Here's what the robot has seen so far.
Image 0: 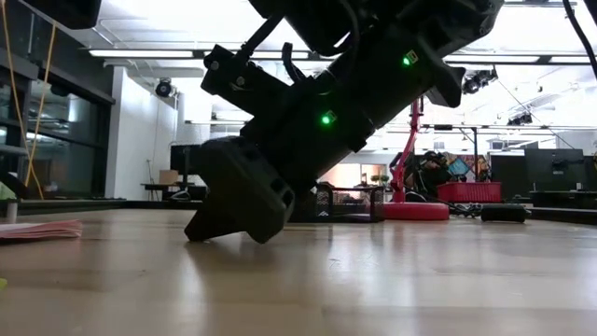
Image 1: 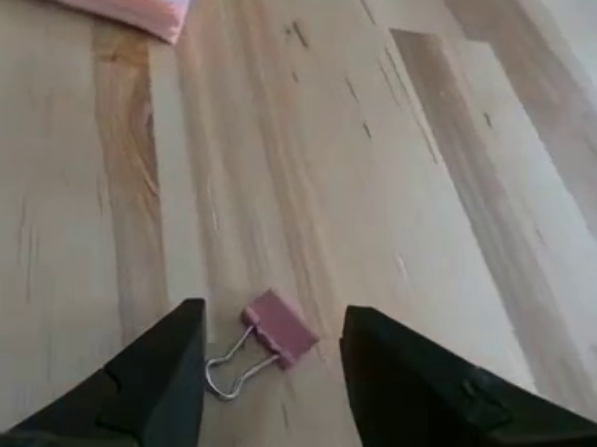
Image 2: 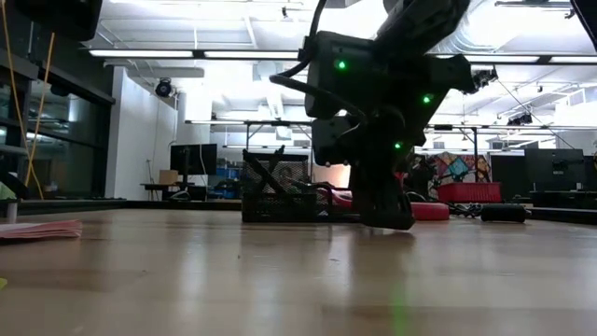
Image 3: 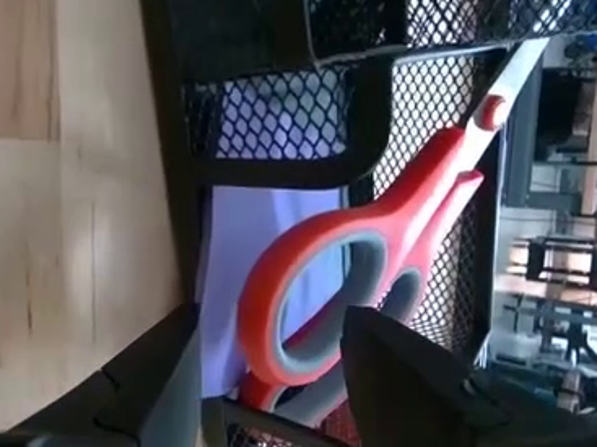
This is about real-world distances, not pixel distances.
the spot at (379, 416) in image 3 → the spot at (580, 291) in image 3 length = 327.9 cm
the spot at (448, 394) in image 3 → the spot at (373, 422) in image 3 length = 2.4 cm
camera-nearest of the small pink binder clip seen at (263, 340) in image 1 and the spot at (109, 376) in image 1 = the spot at (109, 376) in image 1
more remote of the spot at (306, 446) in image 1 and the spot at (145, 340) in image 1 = the spot at (306, 446) in image 1
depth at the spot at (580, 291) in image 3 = 300.0 cm
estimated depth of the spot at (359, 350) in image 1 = 9.4 cm
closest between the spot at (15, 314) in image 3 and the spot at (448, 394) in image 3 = the spot at (448, 394) in image 3
